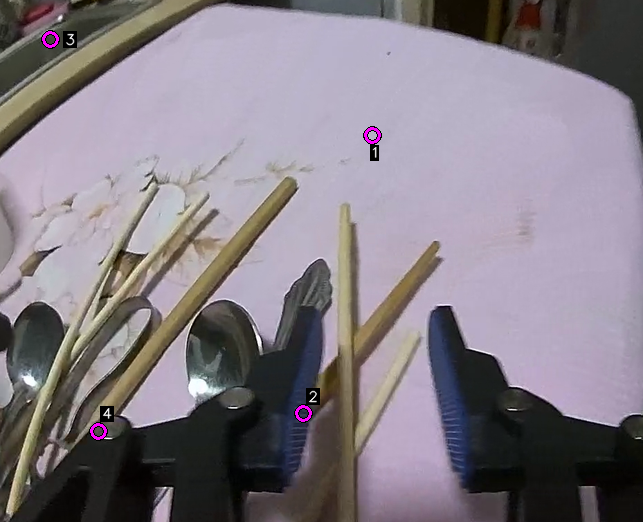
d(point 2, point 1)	192 millimetres
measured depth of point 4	73 millimetres
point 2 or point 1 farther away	point 1
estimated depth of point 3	660 millimetres
